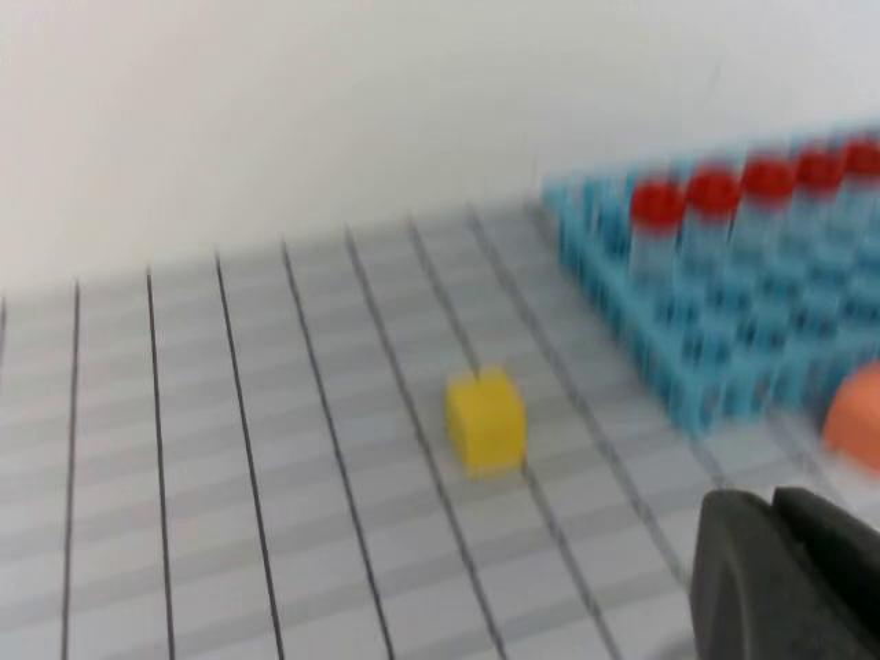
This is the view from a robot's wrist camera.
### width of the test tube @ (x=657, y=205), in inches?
1.1 inches

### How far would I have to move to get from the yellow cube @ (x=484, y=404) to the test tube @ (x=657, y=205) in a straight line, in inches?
6.8 inches

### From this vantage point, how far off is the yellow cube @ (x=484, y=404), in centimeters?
47.9 centimeters

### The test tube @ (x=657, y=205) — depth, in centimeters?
53.0 centimeters

